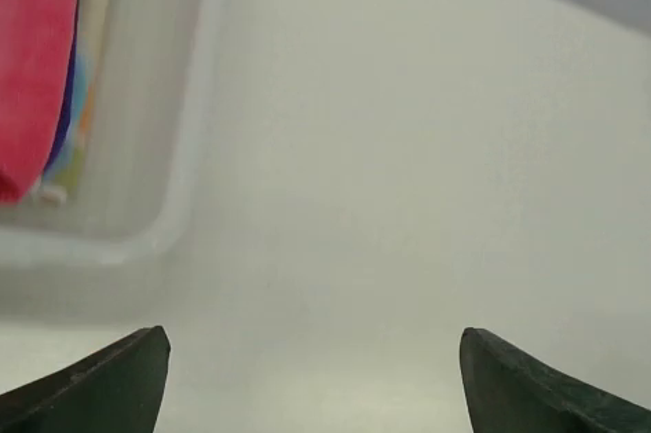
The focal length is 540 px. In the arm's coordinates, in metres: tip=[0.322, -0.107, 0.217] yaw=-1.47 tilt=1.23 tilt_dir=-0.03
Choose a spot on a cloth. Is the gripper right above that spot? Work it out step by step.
Cloth: at (59, 180)
Spot straight below the gripper: (202, 405)
Offset right in the image ≈ -0.095 m
Offset up in the image ≈ 0.121 m
Image right, in the arm's axes = (cos(yaw), sin(yaw)) = (cos(-1.47), sin(-1.47)) = (0.101, -0.995)
Image up, in the arm's axes = (-sin(yaw), cos(yaw)) = (0.995, 0.101)
Move = offset right × image right + offset up × image up = -0.095 × (0.101, -0.995) + 0.121 × (0.995, 0.101) = (0.111, 0.107) m
Goal = tip + move = (0.322, -0.107) + (0.111, 0.107) = (0.433, 0.000) m
Length of the move = √(0.111² + 0.107²) = 0.154 m
Lined up (within 0.02 m)? 0.154 ≥ 0.02, so no
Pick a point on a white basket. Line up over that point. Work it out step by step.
White basket: at (132, 232)
Spot straight below the gripper: (202, 405)
Offset right in the image ≈ -0.051 m
Offset up in the image ≈ 0.069 m
Image right, in the arm's axes = (cos(yaw), sin(yaw)) = (cos(-1.47), sin(-1.47)) = (0.101, -0.995)
Image up, in the arm's axes = (-sin(yaw), cos(yaw)) = (0.995, 0.101)
Move = offset right × image right + offset up × image up = -0.051 × (0.101, -0.995) + 0.069 × (0.995, 0.101) = (0.064, 0.058) m
Goal = tip + move = (0.322, -0.107) + (0.064, 0.058) = (0.386, -0.049) m
Length of the move = √(0.064² + 0.058²) = 0.086 m
Lined up to begin with (within 0.02 m)? 0.086 ≥ 0.02, so no
